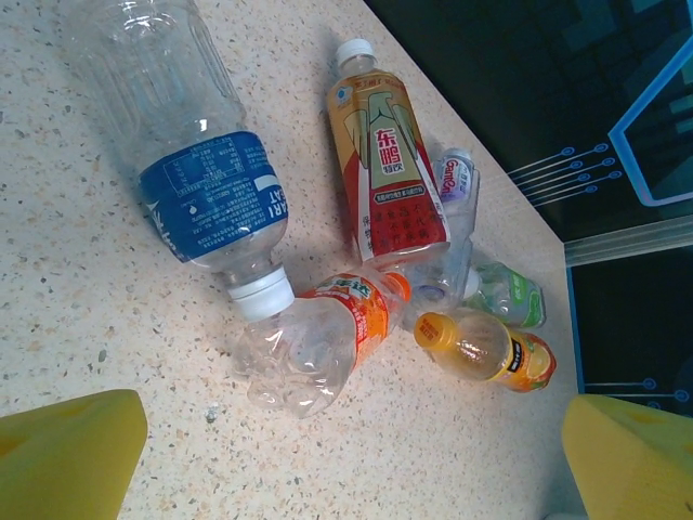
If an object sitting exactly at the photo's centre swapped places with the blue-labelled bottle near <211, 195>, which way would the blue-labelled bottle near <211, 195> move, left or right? Right
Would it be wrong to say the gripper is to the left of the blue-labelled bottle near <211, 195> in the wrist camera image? Yes
